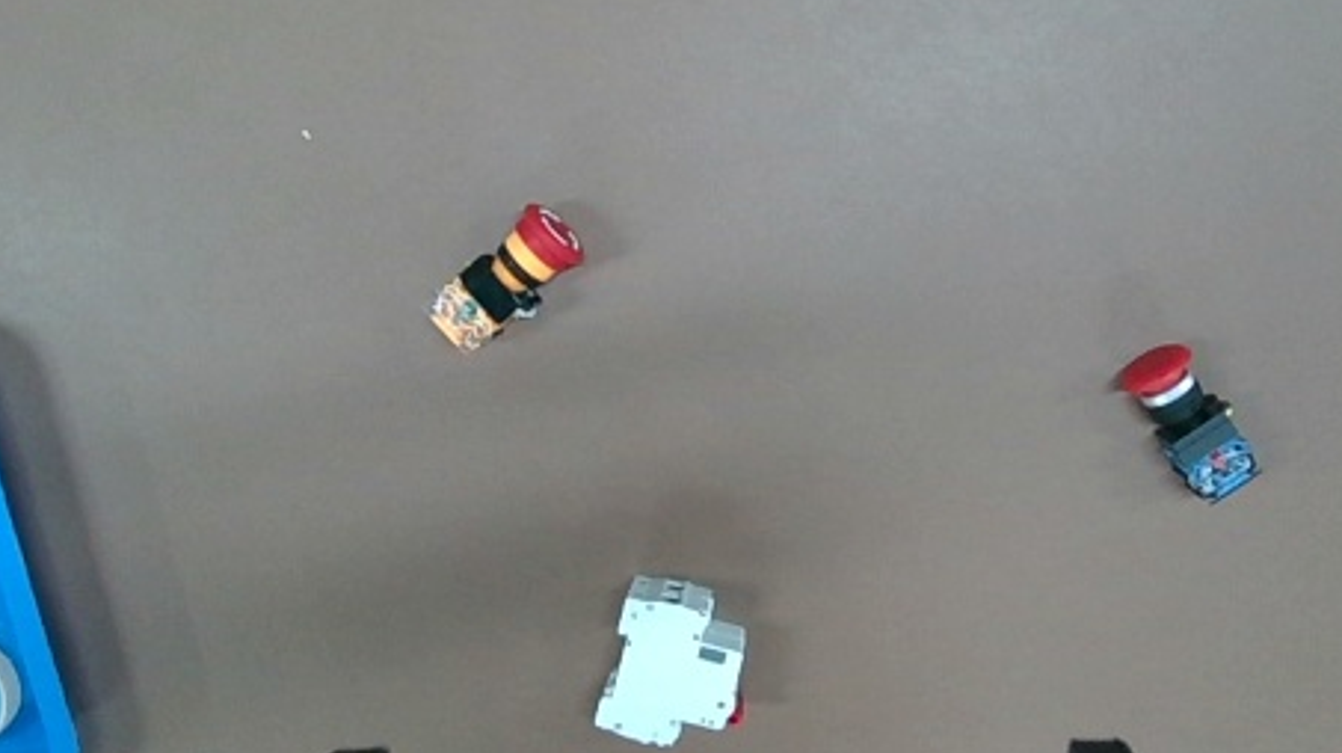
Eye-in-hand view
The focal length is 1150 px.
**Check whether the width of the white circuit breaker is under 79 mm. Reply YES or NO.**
YES.

